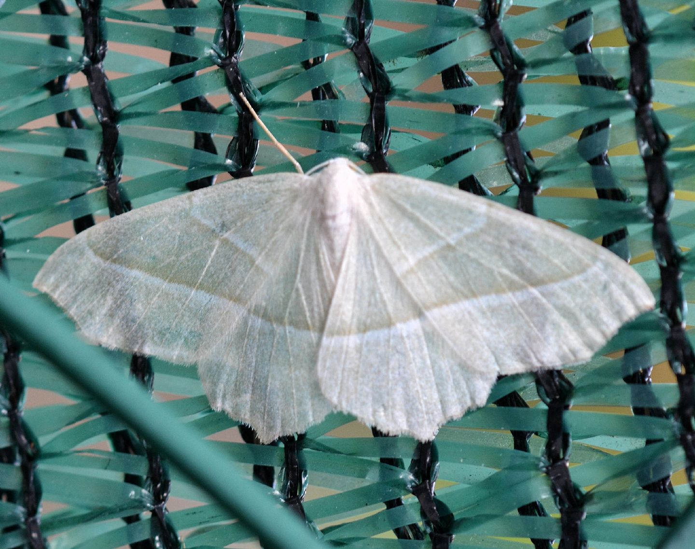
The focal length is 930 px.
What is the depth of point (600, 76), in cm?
5.2
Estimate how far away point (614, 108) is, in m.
0.051
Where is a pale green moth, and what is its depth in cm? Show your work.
Location: (342, 296)
Edge pixels: (34, 283), (651, 304)
Apparent size = √((651 − 34)² + (304 − 283)²) = 617 px
Real size ≈ 3.5 cm
Depth = focal length × real size / apparent size = 930 × 3.5 / 617 = 5.3 cm
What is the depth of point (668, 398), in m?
0.052
